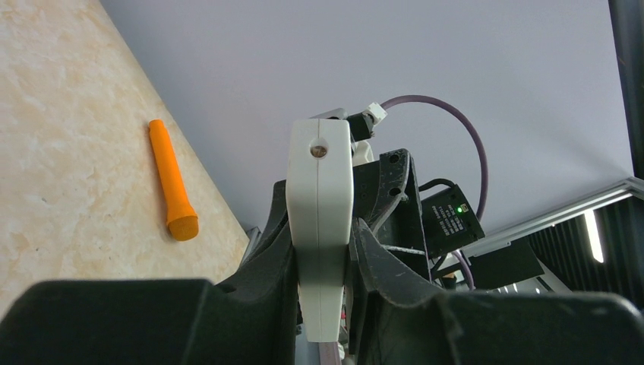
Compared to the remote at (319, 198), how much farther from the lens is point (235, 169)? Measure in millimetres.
716
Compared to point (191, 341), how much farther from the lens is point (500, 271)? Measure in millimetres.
943
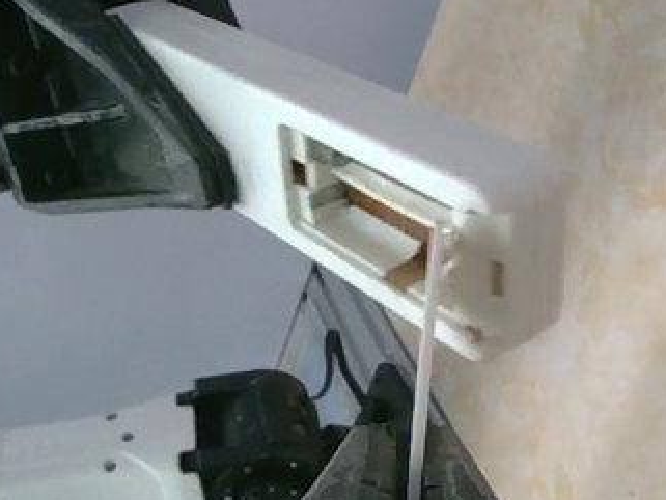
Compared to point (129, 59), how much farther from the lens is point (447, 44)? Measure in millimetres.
455
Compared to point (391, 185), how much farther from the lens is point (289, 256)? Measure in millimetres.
673
